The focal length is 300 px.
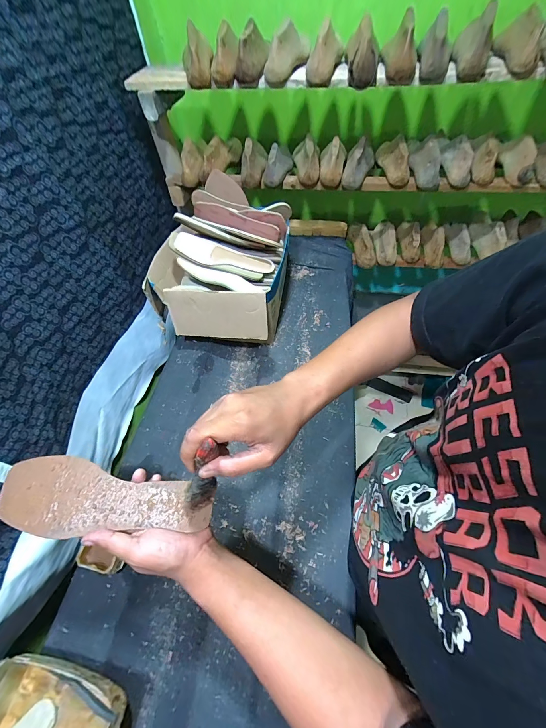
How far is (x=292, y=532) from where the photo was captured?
1.721 ft

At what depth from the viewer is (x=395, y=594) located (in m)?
0.28

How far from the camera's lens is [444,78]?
62.9 centimetres

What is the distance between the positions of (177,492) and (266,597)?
0.15 m

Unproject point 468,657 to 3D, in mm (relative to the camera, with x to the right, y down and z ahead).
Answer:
(121, 182, 183)

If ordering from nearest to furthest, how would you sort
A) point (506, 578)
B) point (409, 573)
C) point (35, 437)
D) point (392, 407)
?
point (506, 578), point (409, 573), point (35, 437), point (392, 407)

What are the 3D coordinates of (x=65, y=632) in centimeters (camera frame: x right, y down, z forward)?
(-31.4, 40.5, 44.6)

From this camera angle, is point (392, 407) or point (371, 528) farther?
point (392, 407)

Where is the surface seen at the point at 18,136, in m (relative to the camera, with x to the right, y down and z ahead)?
(-0.443, -0.397, 0.514)

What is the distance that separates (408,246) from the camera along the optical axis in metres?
0.94

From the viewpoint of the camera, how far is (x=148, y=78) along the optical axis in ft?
2.26

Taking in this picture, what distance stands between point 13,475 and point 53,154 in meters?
0.61

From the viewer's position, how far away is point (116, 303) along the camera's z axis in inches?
31.60

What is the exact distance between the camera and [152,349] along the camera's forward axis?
0.99m

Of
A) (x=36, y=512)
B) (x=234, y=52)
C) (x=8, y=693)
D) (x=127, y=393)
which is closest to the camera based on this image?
(x=36, y=512)

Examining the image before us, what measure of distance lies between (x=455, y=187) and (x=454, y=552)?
0.86m

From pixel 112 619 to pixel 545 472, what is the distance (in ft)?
1.97

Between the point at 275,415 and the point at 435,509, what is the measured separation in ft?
0.54

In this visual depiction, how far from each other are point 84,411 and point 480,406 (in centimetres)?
86.1

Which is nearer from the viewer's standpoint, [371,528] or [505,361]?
[505,361]

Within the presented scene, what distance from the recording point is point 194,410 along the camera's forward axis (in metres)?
0.67

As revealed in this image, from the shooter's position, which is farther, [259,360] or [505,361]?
[259,360]

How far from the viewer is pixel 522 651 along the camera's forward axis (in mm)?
156
